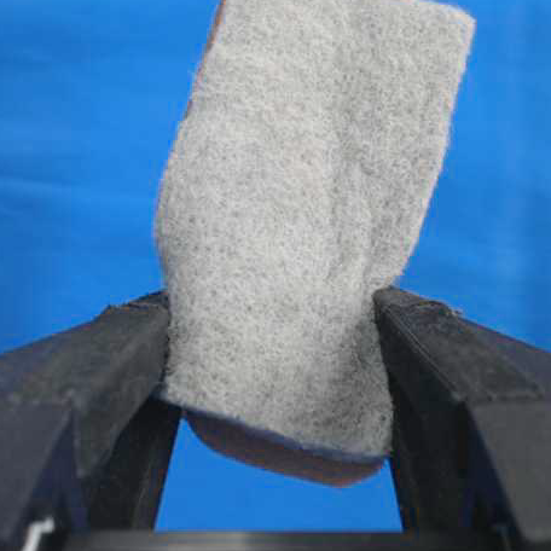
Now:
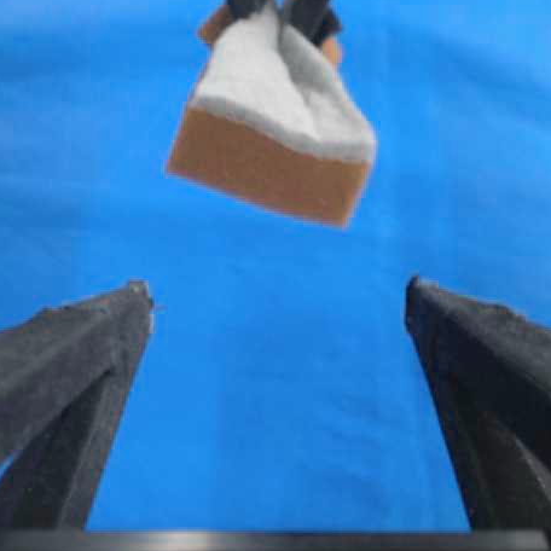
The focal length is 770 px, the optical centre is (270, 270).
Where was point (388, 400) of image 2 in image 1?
hidden
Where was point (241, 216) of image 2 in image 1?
hidden
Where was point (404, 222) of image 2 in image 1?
[539, 260]
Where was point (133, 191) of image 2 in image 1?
hidden
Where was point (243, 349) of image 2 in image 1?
hidden
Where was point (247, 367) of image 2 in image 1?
hidden
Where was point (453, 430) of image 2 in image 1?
on the gripper
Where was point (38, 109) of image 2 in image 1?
[97, 99]
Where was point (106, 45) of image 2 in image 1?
[180, 13]
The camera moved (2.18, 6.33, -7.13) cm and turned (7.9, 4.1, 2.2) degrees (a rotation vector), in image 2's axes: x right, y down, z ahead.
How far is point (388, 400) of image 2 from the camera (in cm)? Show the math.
Match in image 1: hidden, so can't triangulate
Depth by eye ≈ 35.7 cm
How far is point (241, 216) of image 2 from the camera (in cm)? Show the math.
Match in image 1: hidden, so can't triangulate
Depth by eye ≈ 40.3 cm
